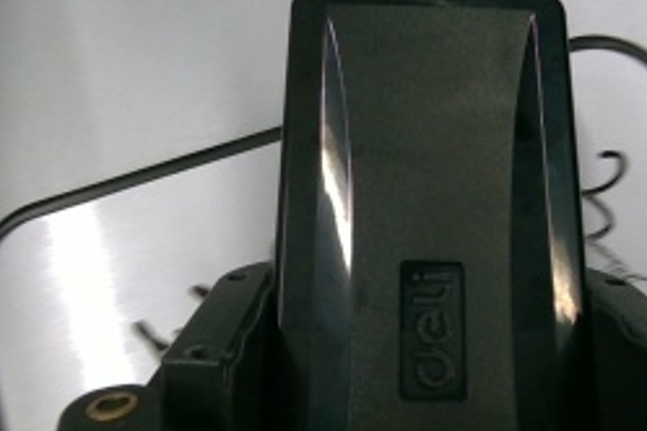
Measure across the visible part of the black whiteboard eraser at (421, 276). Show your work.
Physical size ≈ 4.2 cm
Edges: (279, 276), (580, 276)
Size in the image = 580 − 279 = 301 px
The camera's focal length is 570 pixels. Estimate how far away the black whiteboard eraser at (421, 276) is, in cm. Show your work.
Depth = focal length × physical size ÷ size in the image = 570 × 4.2 ÷ 301 = 8.0 cm
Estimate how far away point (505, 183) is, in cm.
8.1
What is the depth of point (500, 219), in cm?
8.0
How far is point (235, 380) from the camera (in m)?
0.063
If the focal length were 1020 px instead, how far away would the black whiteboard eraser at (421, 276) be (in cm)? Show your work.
Depth = focal length × physical size ÷ size in the image = 1020 × 4.2 ÷ 301 = 14.2 cm
